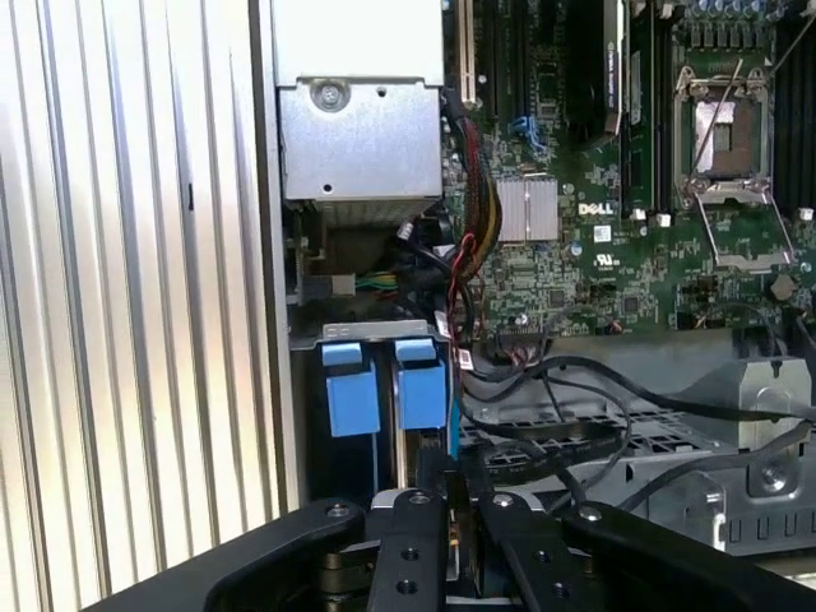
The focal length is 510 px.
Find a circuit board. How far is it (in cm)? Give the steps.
Location: (647, 274)
Endpoints: (644, 26), (644, 332)
Size in pixels = 332 - 26 = 306 px
Physical size ≈ 21.4 cm
Distance from the camera = focal length · physical size / size in pixels = 510 · 21.4 / 306 = 35.7 cm
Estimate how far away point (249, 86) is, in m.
0.34
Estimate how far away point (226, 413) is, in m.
0.35
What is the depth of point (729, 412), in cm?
30.5
